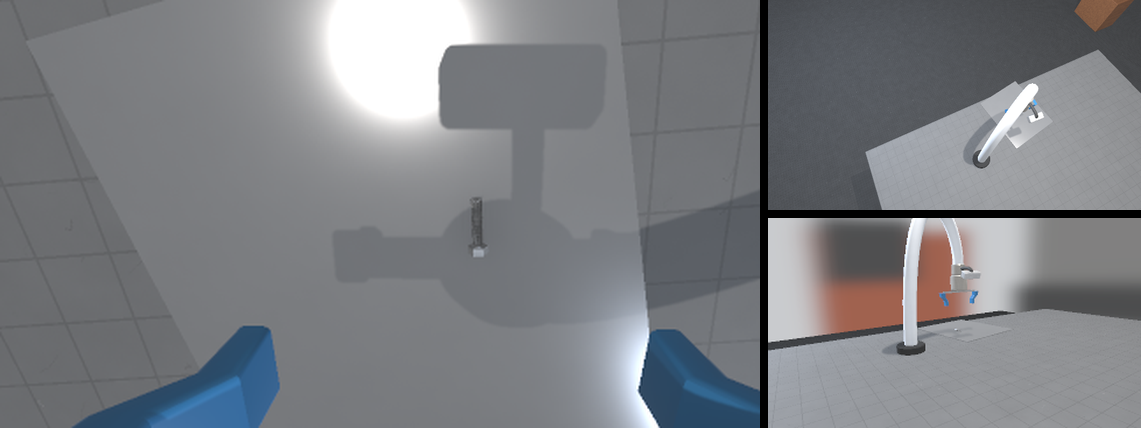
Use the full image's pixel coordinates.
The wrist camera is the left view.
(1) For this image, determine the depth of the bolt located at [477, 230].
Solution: 21.6 cm, roughly.
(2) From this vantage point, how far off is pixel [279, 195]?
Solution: I'd estimate 23.6 cm.
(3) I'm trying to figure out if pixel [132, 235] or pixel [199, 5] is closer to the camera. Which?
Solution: Pixel [199, 5], it seems.
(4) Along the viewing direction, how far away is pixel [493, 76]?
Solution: Close to 19.8 cm.
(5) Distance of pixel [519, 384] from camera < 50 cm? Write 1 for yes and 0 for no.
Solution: 1
